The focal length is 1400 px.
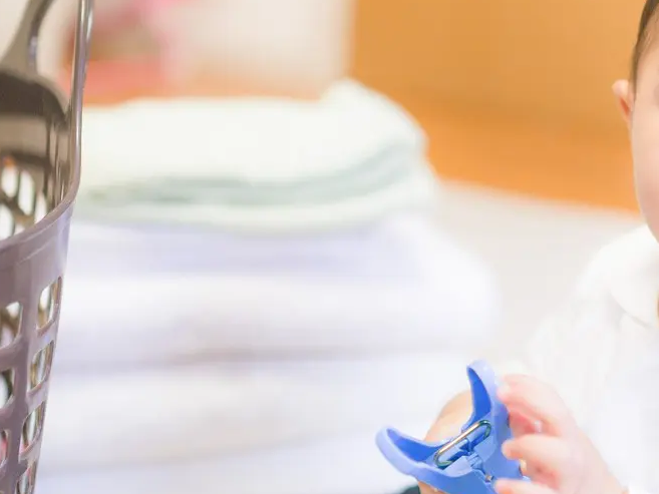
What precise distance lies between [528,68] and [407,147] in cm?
166

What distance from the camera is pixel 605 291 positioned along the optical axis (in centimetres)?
81

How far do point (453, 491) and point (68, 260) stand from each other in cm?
47

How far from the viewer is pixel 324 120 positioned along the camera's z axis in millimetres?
1115

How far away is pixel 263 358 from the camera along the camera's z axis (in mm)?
1063

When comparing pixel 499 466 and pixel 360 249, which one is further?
pixel 360 249

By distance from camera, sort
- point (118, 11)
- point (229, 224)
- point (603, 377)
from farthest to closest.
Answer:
1. point (118, 11)
2. point (229, 224)
3. point (603, 377)

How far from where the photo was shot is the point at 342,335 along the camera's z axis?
1.07 meters

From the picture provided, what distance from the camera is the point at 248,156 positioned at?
1050 mm

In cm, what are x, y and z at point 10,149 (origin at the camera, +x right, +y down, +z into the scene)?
(-21, -6, 93)

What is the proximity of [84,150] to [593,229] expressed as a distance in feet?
3.45

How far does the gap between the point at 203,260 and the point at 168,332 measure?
0.06m

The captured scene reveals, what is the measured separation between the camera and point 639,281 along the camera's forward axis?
778mm

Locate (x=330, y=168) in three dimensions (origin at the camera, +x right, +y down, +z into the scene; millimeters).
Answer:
(1, -59, 1056)

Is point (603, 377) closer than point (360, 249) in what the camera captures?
Yes

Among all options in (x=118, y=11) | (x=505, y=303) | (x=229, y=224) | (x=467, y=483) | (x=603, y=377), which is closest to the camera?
(x=467, y=483)

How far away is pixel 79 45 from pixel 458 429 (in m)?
0.29

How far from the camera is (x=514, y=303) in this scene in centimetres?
159

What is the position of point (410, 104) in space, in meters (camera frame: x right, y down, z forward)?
(0.17, -0.29, 2.83)

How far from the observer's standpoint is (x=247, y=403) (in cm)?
105

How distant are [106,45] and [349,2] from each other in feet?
1.70

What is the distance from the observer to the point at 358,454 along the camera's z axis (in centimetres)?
112

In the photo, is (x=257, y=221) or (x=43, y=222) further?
(x=257, y=221)
